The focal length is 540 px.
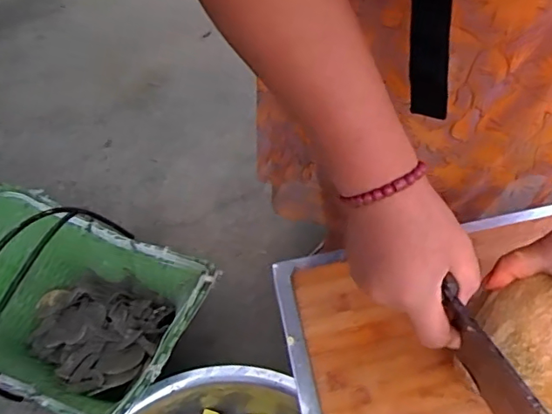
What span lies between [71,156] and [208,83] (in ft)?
1.27

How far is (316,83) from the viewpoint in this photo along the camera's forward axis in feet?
1.13

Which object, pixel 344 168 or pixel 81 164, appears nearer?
pixel 344 168

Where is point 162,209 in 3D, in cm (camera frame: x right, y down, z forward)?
(-25.9, 0.7, 125.9)

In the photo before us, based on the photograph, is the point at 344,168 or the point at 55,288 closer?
the point at 344,168

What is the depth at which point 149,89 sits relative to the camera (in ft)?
4.72

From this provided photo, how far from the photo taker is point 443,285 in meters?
0.37

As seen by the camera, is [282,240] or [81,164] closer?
[282,240]

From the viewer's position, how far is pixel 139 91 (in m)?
1.44

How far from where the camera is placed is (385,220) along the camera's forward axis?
0.37 m

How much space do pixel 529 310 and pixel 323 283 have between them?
0.22 m

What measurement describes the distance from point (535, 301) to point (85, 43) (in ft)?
4.89

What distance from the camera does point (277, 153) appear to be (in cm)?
83.4

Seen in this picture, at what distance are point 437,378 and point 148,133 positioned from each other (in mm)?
1048

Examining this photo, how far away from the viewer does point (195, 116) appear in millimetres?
1387

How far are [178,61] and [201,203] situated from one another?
43.9cm

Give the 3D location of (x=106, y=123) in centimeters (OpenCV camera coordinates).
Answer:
(-42.9, -21.3, 141.5)

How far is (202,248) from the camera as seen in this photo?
1204 mm

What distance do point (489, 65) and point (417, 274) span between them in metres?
0.20

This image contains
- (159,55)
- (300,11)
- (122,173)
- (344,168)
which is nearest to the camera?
(300,11)

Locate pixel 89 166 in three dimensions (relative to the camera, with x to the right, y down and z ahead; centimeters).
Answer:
(-44.6, -9.5, 133.1)

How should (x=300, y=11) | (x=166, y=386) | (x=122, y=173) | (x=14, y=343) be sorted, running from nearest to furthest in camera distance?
(x=300, y=11) < (x=166, y=386) < (x=14, y=343) < (x=122, y=173)

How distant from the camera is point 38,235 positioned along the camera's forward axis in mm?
803
